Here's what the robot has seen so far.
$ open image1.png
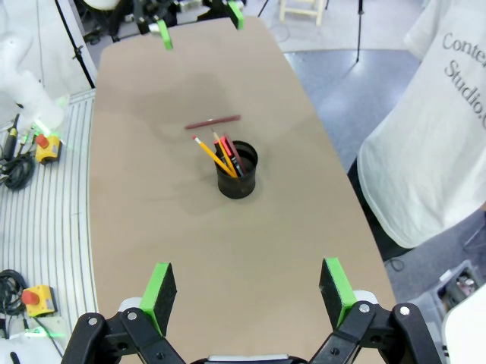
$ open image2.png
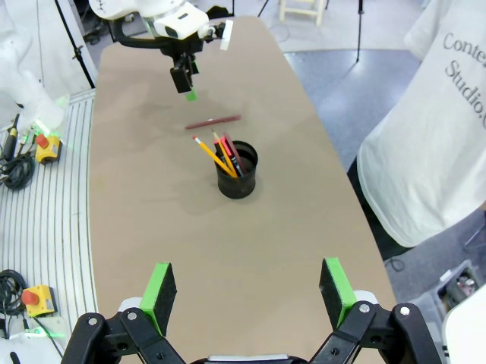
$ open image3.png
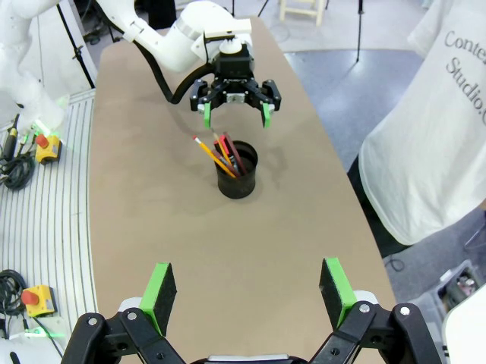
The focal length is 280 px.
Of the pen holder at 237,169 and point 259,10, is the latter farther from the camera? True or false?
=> true
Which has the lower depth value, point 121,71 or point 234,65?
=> point 234,65
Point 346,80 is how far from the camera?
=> 83.2 in
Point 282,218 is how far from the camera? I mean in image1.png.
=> 22.4 in
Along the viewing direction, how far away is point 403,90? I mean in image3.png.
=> 82.8 in
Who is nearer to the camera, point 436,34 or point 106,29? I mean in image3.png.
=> point 436,34
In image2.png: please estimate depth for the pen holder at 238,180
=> 20.3 in
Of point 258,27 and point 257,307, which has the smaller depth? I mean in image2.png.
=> point 257,307
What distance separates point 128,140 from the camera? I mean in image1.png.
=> 25.8 in
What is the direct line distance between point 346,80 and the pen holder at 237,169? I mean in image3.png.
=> 78.7 in
